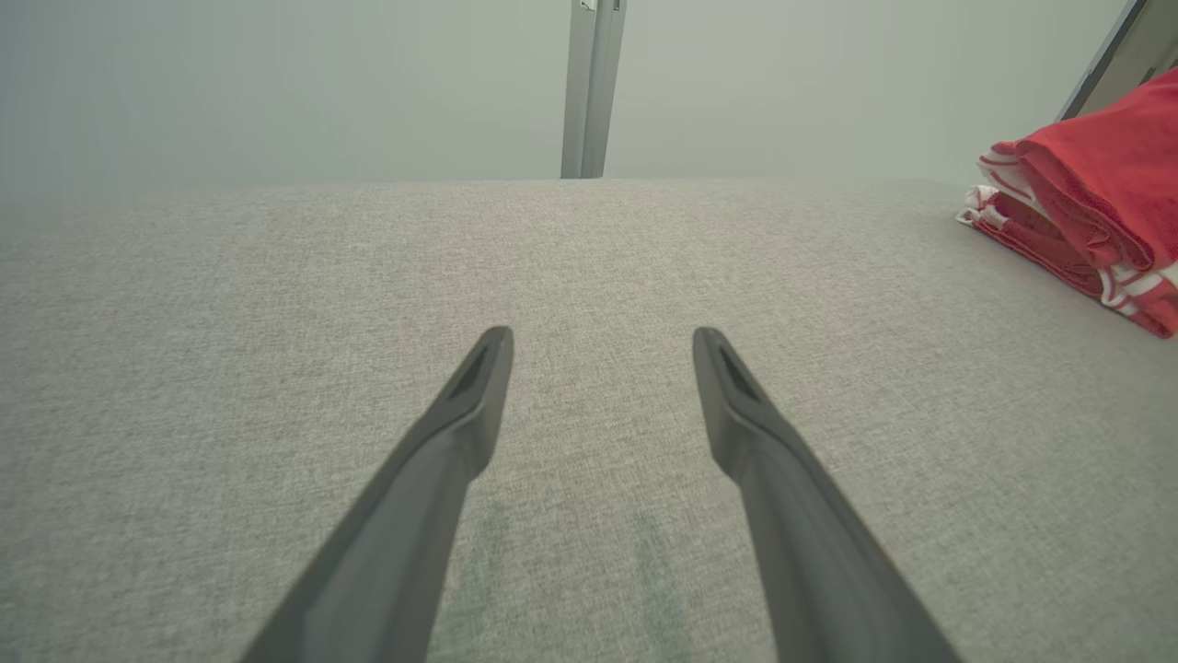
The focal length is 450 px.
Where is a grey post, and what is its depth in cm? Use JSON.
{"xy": [590, 91], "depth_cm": 60.2}
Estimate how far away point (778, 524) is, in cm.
6.8
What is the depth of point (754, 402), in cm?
8.7
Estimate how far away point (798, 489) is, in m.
0.07
